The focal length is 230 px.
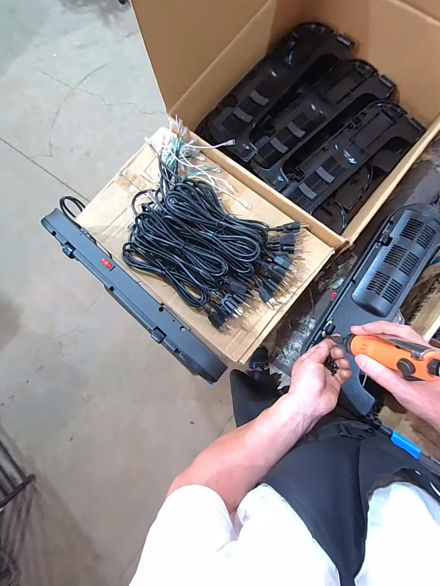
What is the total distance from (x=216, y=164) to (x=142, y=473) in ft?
5.472

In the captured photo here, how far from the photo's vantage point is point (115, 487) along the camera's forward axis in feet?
4.524

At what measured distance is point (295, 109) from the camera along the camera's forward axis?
2.169ft

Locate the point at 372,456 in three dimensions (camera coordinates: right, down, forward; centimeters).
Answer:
(21.2, 22.7, 31.8)

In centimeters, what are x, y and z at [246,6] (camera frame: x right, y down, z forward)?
(6.3, -69.2, 55.2)

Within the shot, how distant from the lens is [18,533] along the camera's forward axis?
141.9 centimetres

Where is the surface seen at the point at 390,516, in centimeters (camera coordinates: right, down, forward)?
(17.3, 22.7, 23.2)

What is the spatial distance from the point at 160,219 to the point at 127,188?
0.536 ft

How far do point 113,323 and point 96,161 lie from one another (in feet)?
3.866

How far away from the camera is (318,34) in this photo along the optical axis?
0.646 m

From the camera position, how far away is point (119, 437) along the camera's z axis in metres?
1.469

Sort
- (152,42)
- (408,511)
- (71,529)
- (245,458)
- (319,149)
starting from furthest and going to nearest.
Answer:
1. (71,529)
2. (319,149)
3. (152,42)
4. (245,458)
5. (408,511)

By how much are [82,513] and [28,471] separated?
44.5 cm

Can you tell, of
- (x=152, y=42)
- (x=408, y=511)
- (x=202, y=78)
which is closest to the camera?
(x=408, y=511)

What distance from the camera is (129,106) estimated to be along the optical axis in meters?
1.755

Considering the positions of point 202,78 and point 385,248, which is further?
point 202,78

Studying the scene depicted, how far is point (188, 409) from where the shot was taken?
4.610ft

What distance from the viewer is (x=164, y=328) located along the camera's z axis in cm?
38.6

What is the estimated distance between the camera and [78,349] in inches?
58.62

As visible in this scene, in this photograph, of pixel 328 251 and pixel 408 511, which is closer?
pixel 408 511

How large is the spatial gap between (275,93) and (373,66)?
12.57 inches

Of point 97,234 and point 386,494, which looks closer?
point 386,494

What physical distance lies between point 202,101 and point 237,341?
2.102ft
